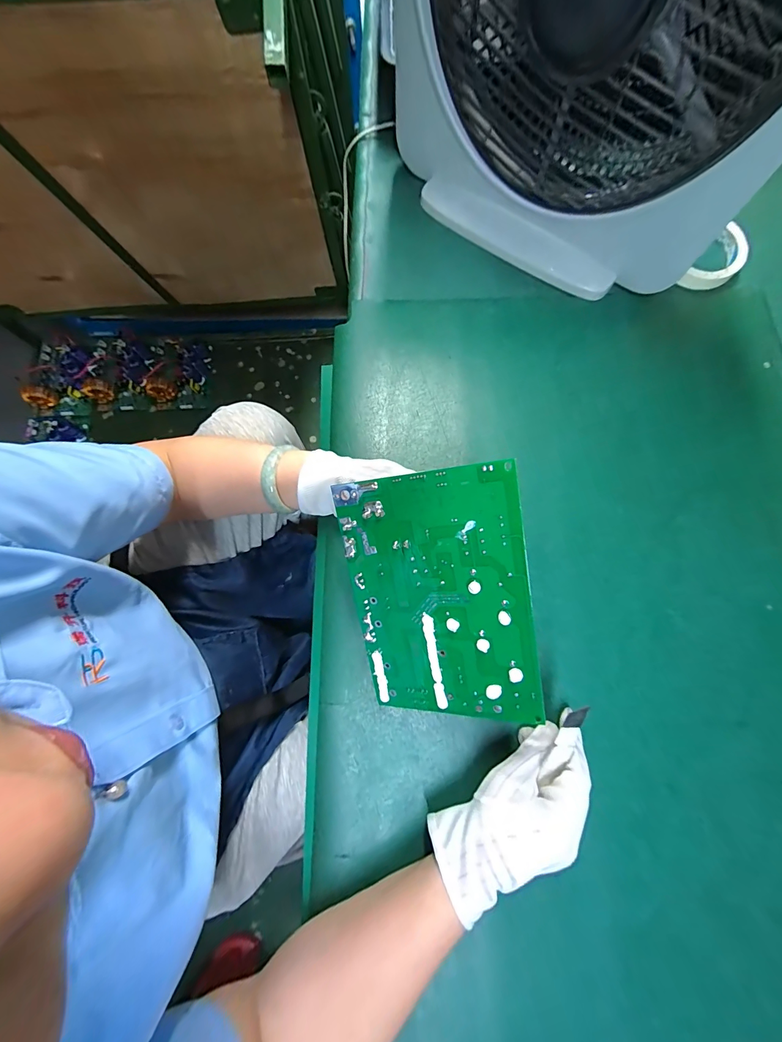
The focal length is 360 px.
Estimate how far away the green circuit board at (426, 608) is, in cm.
27.5
